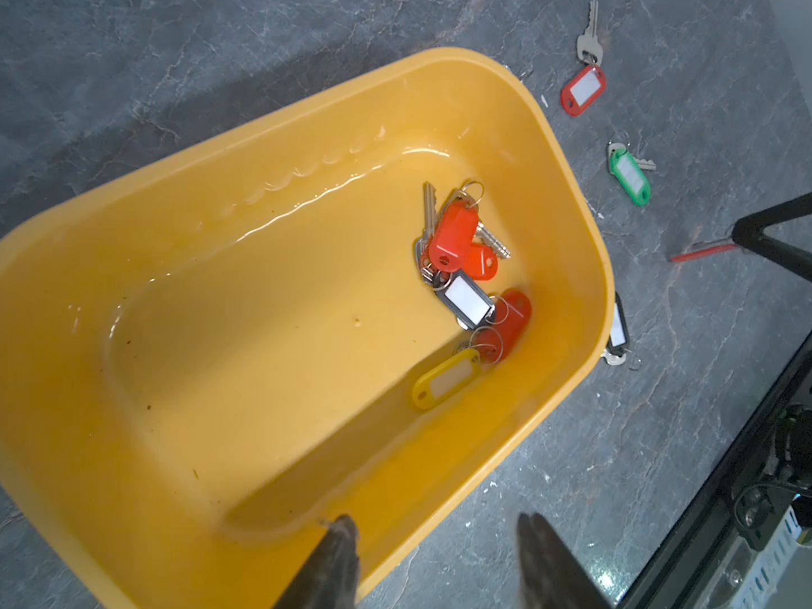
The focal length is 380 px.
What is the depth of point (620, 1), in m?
0.314
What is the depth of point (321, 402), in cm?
20.4
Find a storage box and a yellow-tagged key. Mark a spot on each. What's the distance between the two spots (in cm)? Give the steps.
Storage box: pixel (46, 326), depth ≈ 13.3 cm
Yellow-tagged key: pixel (446, 379), depth ≈ 22.7 cm
Offset in the image plane ≈ 14.7 cm
Depth offset = 22.7 - 13.3 = 9.4 cm
Distance = √(offset in the image plane² + depth offset²) = √(14.7² + 9.4²) = 17.4 cm
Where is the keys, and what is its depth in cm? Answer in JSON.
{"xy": [455, 237], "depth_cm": 22.8}
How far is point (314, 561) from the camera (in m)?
0.076
